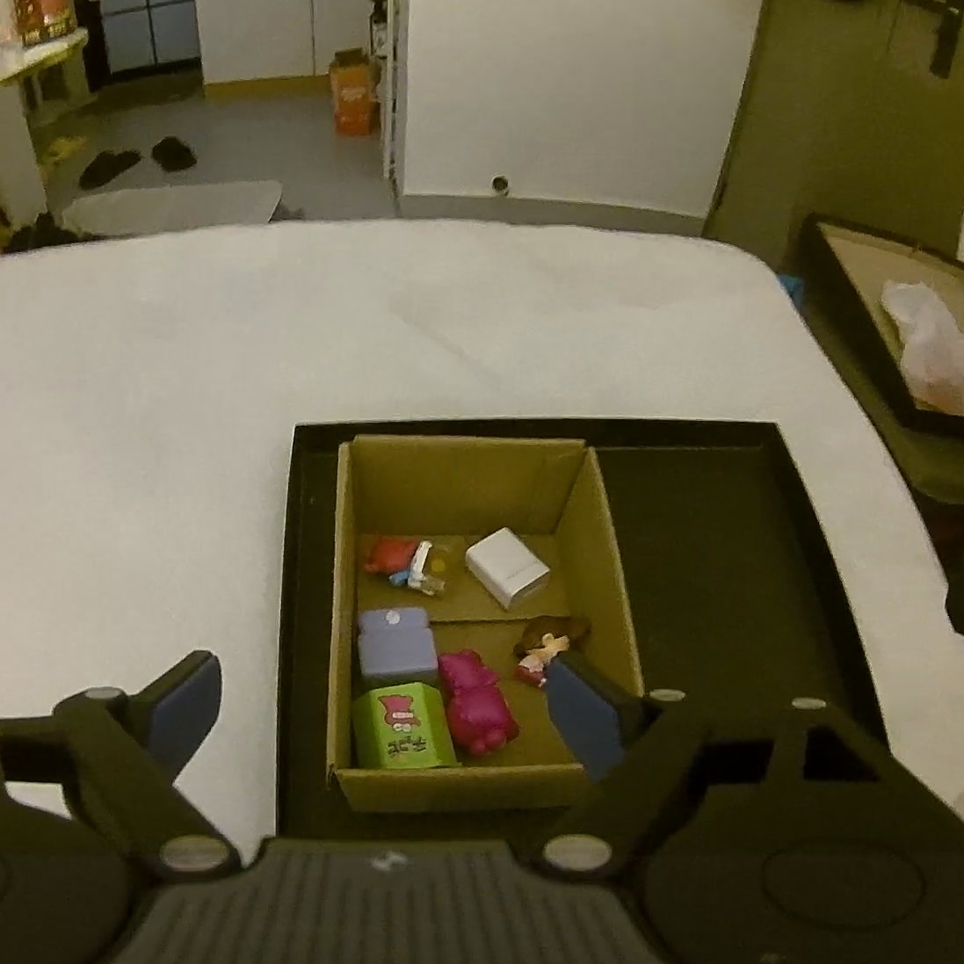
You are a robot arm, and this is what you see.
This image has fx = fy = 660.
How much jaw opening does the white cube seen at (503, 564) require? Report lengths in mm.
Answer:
about 47 mm
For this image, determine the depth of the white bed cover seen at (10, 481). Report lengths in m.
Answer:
about 0.481 m
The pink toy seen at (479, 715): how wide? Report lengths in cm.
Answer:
about 3.1 cm
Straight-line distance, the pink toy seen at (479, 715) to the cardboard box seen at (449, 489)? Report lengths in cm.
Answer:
about 13.9 cm
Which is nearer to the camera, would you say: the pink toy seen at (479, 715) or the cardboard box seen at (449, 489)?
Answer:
the pink toy
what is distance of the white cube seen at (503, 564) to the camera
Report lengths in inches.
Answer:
about 15.8 in
